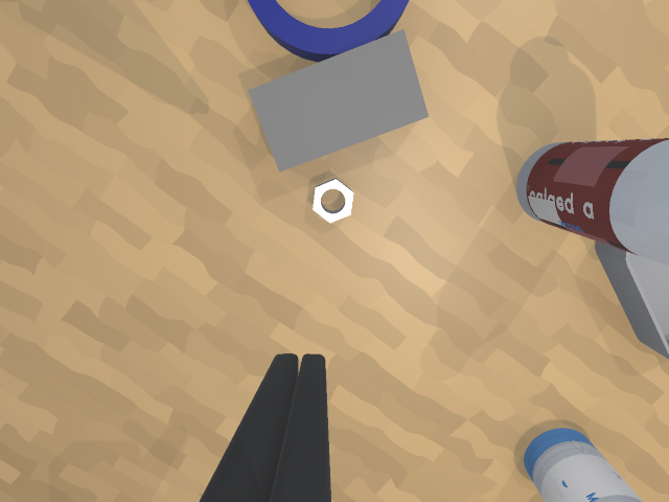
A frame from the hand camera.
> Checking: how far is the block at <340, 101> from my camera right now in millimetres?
232 mm.
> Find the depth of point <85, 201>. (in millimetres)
277 mm.
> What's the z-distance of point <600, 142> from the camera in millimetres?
215 mm.
